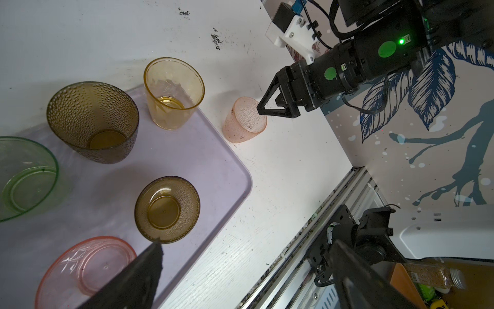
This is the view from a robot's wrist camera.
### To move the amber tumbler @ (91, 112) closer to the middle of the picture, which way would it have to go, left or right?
Right

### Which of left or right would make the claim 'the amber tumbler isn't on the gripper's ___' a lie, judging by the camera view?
Left

